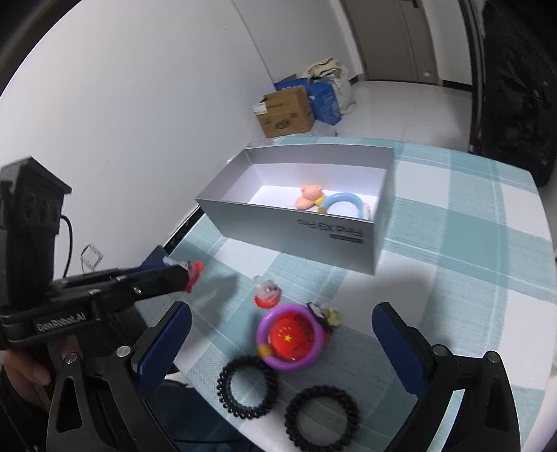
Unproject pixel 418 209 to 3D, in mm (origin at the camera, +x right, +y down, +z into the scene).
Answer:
(140, -18, 187)

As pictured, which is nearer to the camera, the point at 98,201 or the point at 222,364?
the point at 222,364

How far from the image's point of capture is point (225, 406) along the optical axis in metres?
0.120

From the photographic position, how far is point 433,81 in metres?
1.435

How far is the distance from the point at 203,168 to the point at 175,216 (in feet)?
0.908

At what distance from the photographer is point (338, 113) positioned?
129.2 cm

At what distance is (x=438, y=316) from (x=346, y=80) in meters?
1.626

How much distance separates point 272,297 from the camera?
174mm

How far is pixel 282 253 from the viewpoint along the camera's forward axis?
21.3 centimetres

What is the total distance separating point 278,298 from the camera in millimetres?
178

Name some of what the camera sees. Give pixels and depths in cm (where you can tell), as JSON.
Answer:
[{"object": "open grey box", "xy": [305, 231], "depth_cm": 16.4}, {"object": "teal checked tablecloth", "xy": [455, 242], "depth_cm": 14.7}, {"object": "light blue ring", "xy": [343, 203]}, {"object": "purple ring", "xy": [293, 336]}]

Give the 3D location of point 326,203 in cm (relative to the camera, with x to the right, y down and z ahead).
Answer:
(5.0, -2.4, 22.7)

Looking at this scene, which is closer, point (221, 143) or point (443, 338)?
point (443, 338)

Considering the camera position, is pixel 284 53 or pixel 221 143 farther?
pixel 284 53

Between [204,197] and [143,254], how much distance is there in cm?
88.4

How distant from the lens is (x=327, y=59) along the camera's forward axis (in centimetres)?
108.6

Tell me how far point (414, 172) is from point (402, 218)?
3.14 inches

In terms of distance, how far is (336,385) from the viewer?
0.376 ft
